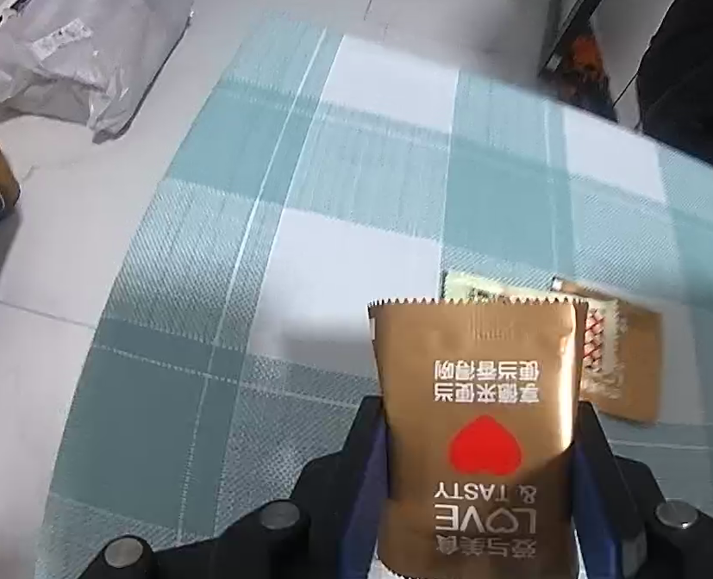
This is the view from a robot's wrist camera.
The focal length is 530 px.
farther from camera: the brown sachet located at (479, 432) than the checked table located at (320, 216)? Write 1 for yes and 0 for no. 0
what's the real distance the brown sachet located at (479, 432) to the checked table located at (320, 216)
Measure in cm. Somewhere around 15.4 centimeters.
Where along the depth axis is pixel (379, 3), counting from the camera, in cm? 108.5 centimeters from the camera.
